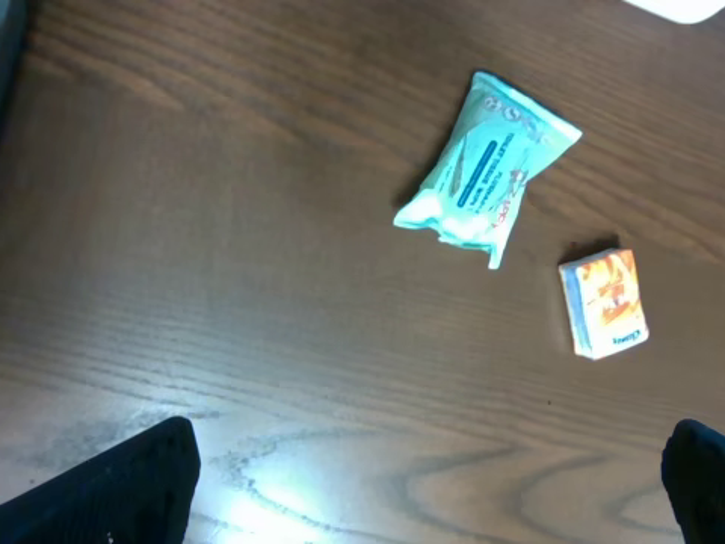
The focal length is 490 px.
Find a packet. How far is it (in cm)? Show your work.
Pixel: (512, 136)
Edge pixels: (450, 244), (531, 98)
Size in pixels = sqrt((531 - 450)^2 + (244 - 98)^2) = 167 px
Physical size: about 12.0 cm
Distance = focal length * physical size / size in pixels = 490 * 12.0 / 167 = 35.2 cm
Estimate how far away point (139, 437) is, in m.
0.08
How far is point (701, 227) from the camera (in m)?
0.43
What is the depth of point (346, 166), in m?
0.33
